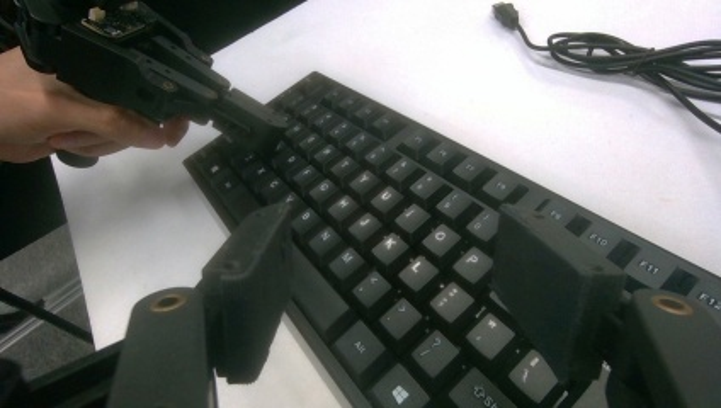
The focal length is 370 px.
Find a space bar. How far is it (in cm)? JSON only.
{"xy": [322, 303], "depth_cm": 16.5}
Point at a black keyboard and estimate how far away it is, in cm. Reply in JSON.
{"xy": [397, 194], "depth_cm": 19.1}
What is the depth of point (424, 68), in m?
0.301
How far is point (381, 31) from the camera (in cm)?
36.2
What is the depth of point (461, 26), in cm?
33.3
